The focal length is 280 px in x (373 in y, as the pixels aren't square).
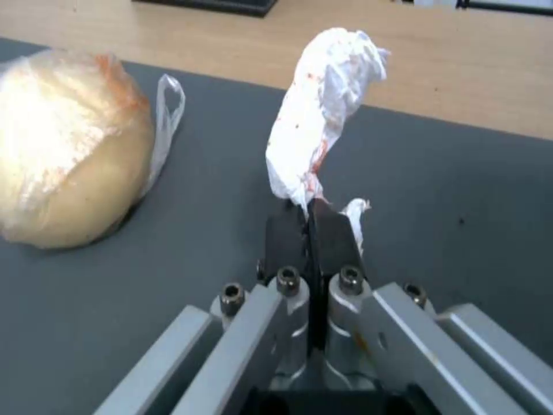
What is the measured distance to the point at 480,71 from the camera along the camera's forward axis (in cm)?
25.8

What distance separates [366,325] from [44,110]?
0.131m

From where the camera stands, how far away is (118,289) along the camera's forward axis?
0.121m

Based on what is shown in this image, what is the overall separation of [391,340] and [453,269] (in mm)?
82

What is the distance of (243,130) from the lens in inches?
7.49

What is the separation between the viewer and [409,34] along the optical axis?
0.999 feet

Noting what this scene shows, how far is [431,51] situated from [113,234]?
305 mm

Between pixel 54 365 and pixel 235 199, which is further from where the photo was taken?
pixel 235 199

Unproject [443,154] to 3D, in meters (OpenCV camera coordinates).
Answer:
(0.109, -0.027, 0.184)

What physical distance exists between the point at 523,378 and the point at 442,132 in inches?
6.56

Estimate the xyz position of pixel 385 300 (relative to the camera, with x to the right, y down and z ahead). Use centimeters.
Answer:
(2.9, 1.9, 7.6)

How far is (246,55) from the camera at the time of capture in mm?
266

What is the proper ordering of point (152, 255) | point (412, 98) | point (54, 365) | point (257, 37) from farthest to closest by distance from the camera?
point (257, 37), point (412, 98), point (152, 255), point (54, 365)

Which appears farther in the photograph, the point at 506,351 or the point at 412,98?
the point at 412,98

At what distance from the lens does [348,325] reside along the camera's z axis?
8.8cm

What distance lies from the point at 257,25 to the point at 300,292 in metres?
0.285

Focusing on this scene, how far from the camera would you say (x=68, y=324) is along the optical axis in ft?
0.368

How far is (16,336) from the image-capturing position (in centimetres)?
10.9

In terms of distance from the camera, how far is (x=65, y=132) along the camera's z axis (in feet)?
0.361

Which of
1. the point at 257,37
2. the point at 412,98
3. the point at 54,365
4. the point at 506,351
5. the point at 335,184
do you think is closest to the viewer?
the point at 506,351

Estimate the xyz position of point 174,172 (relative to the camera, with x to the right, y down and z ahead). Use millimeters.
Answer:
(-60, -16, 164)

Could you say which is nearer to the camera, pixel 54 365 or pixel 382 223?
pixel 54 365

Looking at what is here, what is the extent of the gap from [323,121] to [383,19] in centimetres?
28.2
